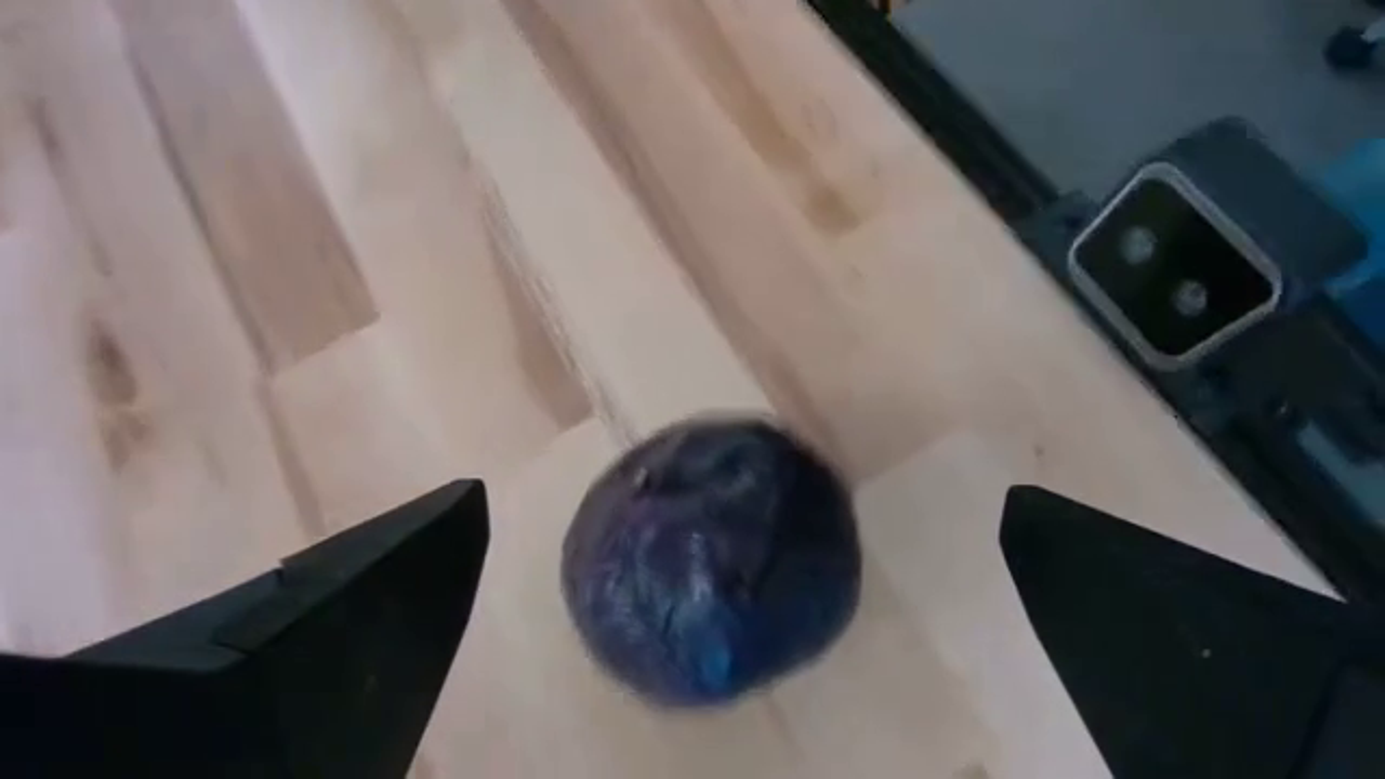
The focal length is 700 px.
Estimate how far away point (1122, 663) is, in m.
0.082
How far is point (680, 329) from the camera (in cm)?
20.6
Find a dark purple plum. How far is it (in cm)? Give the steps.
Pixel: (710, 565)
Opposite edges: (576, 628), (842, 489)
Size in pixels = sqrt((842 - 576)**2 + (628 - 489)**2) = 300 px
Physical size ~ 6.2 cm
Distance = focal length * physical size / size in pixels = 700 * 6.2 / 300 = 14.5 cm
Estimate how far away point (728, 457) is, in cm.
14.1
